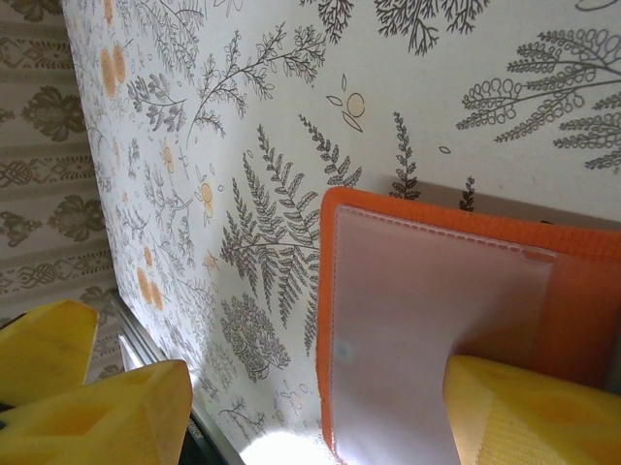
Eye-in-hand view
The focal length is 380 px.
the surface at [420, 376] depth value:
101 millimetres.
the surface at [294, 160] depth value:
146 millimetres.
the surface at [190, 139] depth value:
218 millimetres.
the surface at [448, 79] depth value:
92 millimetres.
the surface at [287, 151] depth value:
148 millimetres.
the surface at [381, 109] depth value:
109 millimetres.
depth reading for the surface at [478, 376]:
77 millimetres.
